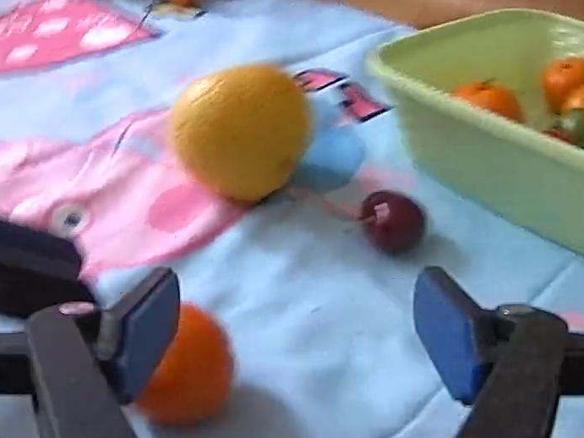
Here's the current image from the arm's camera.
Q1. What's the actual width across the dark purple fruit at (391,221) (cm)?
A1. Approx. 2.3 cm

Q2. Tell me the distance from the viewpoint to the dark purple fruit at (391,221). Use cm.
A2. Approx. 24.7 cm

